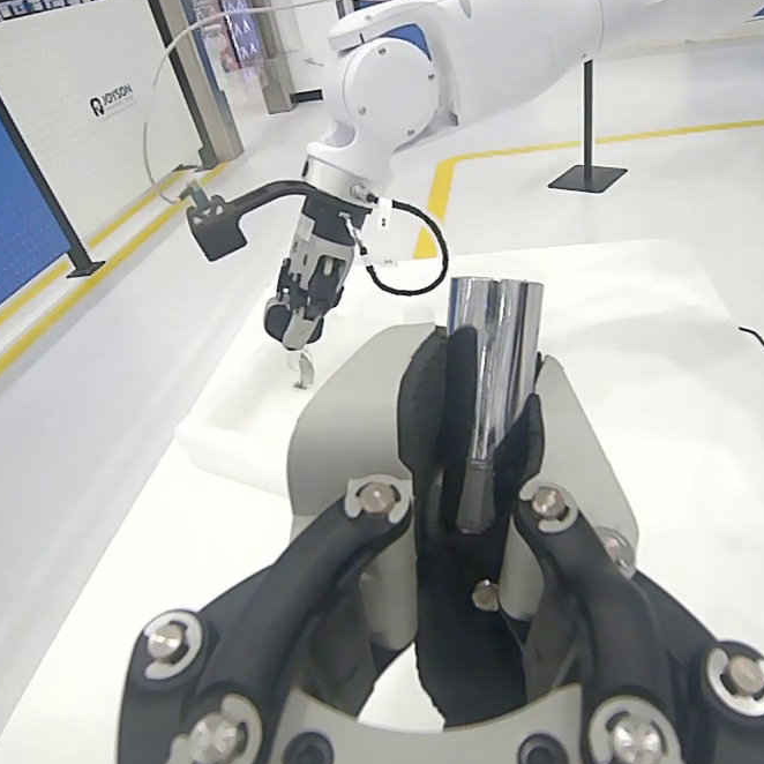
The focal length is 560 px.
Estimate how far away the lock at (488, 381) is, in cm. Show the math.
True span ≈ 5.3 cm
Endpoints: (476, 533), (497, 279)
Span in pixels = √((497 − 476)² + (533 − 279)²) = 255 px
Depth = focal length × true span ÷ span in pixels = 560 × 5.3 ÷ 255 = 11.6 cm
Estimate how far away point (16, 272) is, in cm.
232.5
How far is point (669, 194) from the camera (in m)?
2.35
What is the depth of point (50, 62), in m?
2.49
